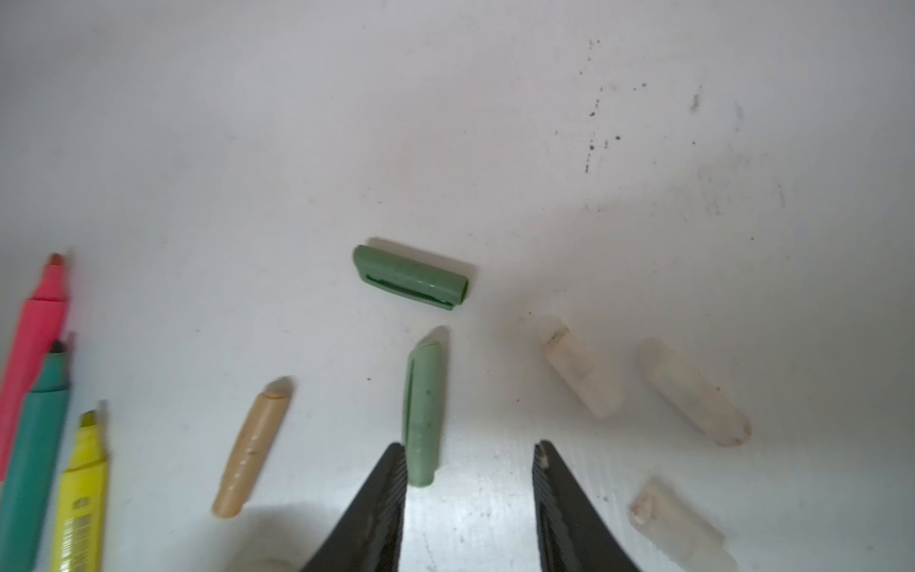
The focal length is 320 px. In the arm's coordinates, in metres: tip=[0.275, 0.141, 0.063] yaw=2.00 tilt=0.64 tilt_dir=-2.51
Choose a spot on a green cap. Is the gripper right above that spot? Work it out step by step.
Green cap: pixel (398, 275)
Where the gripper would land: (482, 415)
Gap right in the image ≈ -0.037 m
Gap up in the image ≈ 0.060 m
Image right, in the arm's axes = (cos(yaw), sin(yaw)) = (cos(2.00), sin(2.00)) = (-0.416, 0.909)
Image up, in the arm's axes = (-sin(yaw), cos(yaw)) = (-0.909, -0.416)
Move = gap right · image right + gap up · image up = -0.037 · (-0.416, 0.909) + 0.060 · (-0.909, -0.416) = (-0.039, -0.059) m
New position = tip + move = (0.275, 0.141) + (-0.039, -0.059) = (0.236, 0.082) m
Length of the move = √((-0.039)² + (-0.059)²) = 0.071 m
Lined up (within 0.02 m)? 0.071 ≥ 0.02, so no
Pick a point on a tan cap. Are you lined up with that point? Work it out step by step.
Tan cap: pixel (271, 403)
Where the gripper would land: (482, 415)
Gap right in the image ≈ -0.101 m
Gap up in the image ≈ 0.003 m
Image right, in the arm's axes = (cos(yaw), sin(yaw)) = (cos(2.00), sin(2.00)) = (-0.416, 0.909)
Image up, in the arm's axes = (-sin(yaw), cos(yaw)) = (-0.909, -0.416)
Move = gap right · image right + gap up · image up = -0.101 · (-0.416, 0.909) + 0.003 · (-0.909, -0.416) = (0.039, -0.093) m
New position = tip + move = (0.275, 0.141) + (0.039, -0.093) = (0.314, 0.048) m
Length of the move = √(0.039² + (-0.093)²) = 0.101 m
Lined up (within 0.02 m)? 0.101 ≥ 0.02, so no
